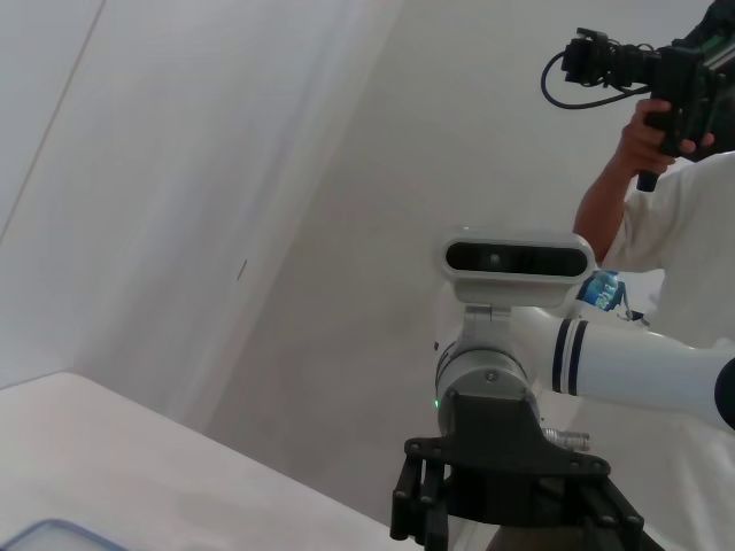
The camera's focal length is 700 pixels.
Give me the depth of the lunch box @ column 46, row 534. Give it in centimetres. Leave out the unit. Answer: 51.5
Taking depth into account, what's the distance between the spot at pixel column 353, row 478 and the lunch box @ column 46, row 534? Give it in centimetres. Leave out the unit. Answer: 129.1
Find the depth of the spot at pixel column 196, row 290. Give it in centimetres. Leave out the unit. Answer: 115.5
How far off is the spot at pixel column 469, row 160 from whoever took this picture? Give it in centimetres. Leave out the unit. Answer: 170.3
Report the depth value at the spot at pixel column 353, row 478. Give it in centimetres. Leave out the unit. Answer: 175.0
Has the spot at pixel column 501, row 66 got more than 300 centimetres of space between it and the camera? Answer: no
